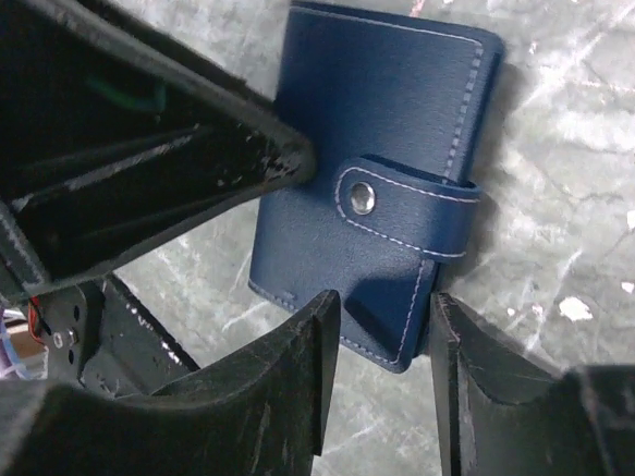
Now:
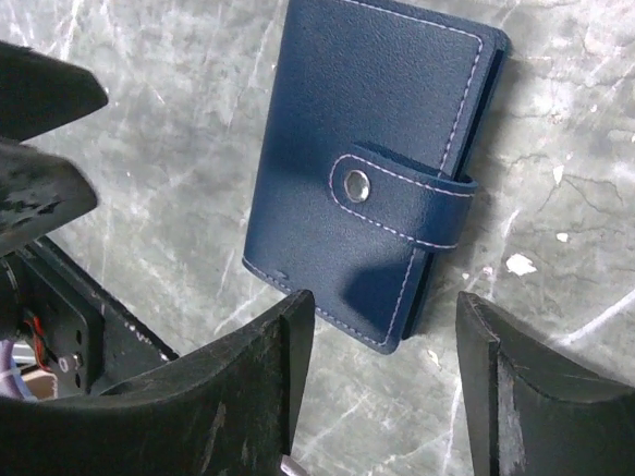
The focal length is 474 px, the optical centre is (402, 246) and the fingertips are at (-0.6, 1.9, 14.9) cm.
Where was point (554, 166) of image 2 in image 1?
[629, 209]
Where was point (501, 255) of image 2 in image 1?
[554, 296]
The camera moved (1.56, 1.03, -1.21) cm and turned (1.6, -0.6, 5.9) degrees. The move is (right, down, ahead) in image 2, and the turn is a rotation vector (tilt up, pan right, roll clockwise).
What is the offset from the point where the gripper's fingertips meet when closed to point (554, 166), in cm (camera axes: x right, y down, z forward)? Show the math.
In image 1: (629, 209)
Lens distortion: small
Corrected for the turn = (629, 209) rotated by (-1.6, 0.6, -5.9) degrees = (630, 199)
Disparity in x = 630 − 554 = 76 px
Pixels from centre = 630 − 402 = 228 px
Depth = (focal length × move right − pixels from centre × move ahead) / disparity = (474 × 1.56 − 228 × (-1.21)) / 76 = (739.44 − (-275.88)) / 76 = 1015.32 / 76 = 13.4 cm
Right of the camera = (x − centre x) × depth / focal length = (554 − 402) × 13.4 / 474 = 4.3 cm
Down from the camera = (y − centre y) × depth / focal length = (166 − 246) × 13.4 / 474 = -2.3 cm
From the fingertips = (right, down, depth) − fingertips = (4.3, -2.3, 13.4) − (-0.6, 1.9, 14.9) = (4.9, -4.2, -1.5) cm
Would closing now pinch that exact spot? no
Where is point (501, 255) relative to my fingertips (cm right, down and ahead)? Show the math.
In image 1: (554, 296)
Lens distortion: small
Corrected for the turn = (554, 296) rotated by (-1.6, 0.6, -5.9) degrees = (565, 293)
Disparity in x = 565 − 501 = 64 px
Pixels from centre = 565 − 402 = 163 px
Depth = (focal length × move right − pixels from centre × move ahead) / disparity = (474 × 1.56 − 163 × (-1.21)) / 64 = (739.44 − (-197.23)) / 64 = 936.67 / 64 = 14.6 cm
Right of the camera = (x − centre x) × depth / focal length = (501 − 402) × 14.6 / 474 = 3.0 cm
Down from the camera = (y − centre y) × depth / focal length = (255 − 246) × 14.6 / 474 = 0.3 cm
From the fingertips = (right, down, depth) − fingertips = (3.0, 0.3, 14.6) − (-0.6, 1.9, 14.9) = (3.6, -1.6, -0.3) cm
Would closing now pinch that exact spot? maybe
